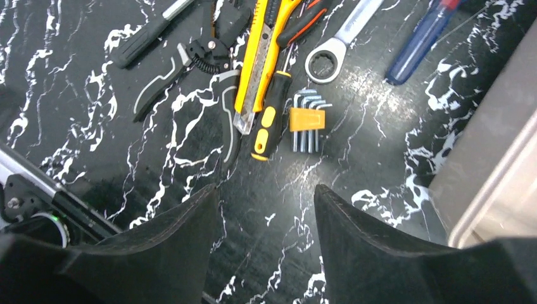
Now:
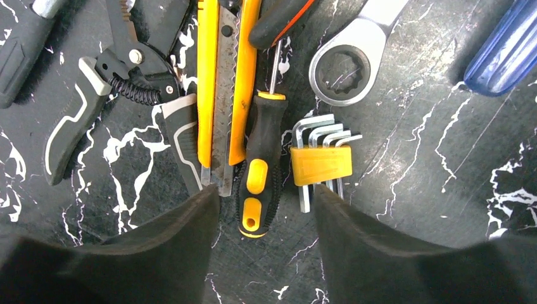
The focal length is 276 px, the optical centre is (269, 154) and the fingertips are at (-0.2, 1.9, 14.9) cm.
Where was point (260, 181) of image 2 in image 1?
[269, 119]
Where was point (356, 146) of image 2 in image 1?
[328, 111]
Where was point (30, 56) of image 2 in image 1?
[149, 39]
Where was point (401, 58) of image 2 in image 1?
[355, 62]
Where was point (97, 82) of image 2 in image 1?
[185, 57]
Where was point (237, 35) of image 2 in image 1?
[270, 38]
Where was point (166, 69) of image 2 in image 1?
[226, 54]
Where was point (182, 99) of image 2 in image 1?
[232, 71]
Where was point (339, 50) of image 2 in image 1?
[322, 53]
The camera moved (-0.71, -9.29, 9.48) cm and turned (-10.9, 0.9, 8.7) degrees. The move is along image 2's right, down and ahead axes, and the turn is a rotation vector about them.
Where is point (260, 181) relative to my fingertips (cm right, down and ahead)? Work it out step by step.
In image 1: (269, 119)
Lens distortion: small
Without the rotation = (269, 119) rotated by (10.9, -0.9, -8.7) degrees = (255, 65)
Disparity in y = 65 - 181 = -116 px
Pixels from centre = 65 - 154 = -89 px
Depth = (focal length * move down - pixels from centre * move ahead) / disparity = (276 * (-9.29) - (-89) * 9.48) / (-116) = (-2564.04 - (-843.72)) / (-116) = -1720.32 / (-116) = 14.8 cm
Right of the camera = (x - centre x) * depth / focal length = (260 - 269) * 14.8 / 276 = -0.5 cm
Down from the camera = (y - centre y) * depth / focal length = (181 - 154) * 14.8 / 276 = 1.4 cm
From the fingertips = (right, down, depth) - fingertips = (-0.5, 1.4, 14.8) - (-0.2, 1.9, 14.9) = (-0.3, -0.5, -0.1) cm
Is that point where the fingertips would close? yes
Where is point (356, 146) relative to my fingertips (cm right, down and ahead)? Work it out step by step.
In image 1: (328, 111)
Lens distortion: small
Without the rotation = (328, 111) rotated by (10.9, -0.9, -8.7) degrees = (315, 47)
Disparity in y = 47 - 146 = -99 px
Pixels from centre = 47 - 154 = -107 px
Depth = (focal length * move down - pixels from centre * move ahead) / disparity = (276 * (-9.29) - (-107) * 9.48) / (-99) = (-2564.04 - (-1014.36)) / (-99) = -1549.68 / (-99) = 15.7 cm
Right of the camera = (x - centre x) * depth / focal length = (356 - 269) * 15.7 / 276 = 4.9 cm
Down from the camera = (y - centre y) * depth / focal length = (146 - 154) * 15.7 / 276 = -0.5 cm
From the fingertips = (right, down, depth) - fingertips = (4.9, -0.5, 15.7) - (-0.2, 1.9, 14.9) = (5.1, -2.4, 0.8) cm
Is that point where the fingertips would close? no
